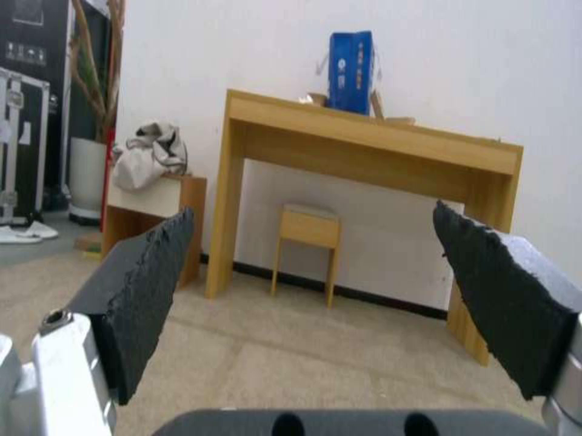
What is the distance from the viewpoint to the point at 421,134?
1.410m

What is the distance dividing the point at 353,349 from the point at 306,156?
0.876 meters

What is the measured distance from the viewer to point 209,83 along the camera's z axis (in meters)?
1.907

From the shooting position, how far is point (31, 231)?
176.5 centimetres

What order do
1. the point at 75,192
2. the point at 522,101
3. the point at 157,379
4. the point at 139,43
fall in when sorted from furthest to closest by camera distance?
the point at 75,192, the point at 139,43, the point at 522,101, the point at 157,379

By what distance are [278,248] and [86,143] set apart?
160.5cm

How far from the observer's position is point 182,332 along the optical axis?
1146 millimetres

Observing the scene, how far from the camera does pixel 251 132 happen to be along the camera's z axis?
175.6cm

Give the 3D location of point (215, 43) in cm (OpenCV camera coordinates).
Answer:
(-48.6, -84.0, 188.0)

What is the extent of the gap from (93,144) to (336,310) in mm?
1955

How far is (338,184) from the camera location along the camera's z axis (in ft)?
6.151

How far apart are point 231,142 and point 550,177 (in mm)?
1838

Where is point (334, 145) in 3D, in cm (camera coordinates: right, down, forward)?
(25.3, -32.0, 172.1)

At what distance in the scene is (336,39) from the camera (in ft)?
4.765

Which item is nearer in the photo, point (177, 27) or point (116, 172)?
point (116, 172)

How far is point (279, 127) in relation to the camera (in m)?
1.456

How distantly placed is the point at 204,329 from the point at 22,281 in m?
0.820

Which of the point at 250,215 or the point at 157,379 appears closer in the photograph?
the point at 157,379

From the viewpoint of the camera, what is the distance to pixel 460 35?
1715 mm

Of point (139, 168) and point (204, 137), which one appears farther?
point (204, 137)

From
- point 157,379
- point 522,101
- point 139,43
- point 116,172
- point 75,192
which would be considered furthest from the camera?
point 75,192

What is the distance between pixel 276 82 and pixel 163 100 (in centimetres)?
76.3

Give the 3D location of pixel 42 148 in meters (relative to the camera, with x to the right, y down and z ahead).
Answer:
(-1.662, -0.351, 1.957)
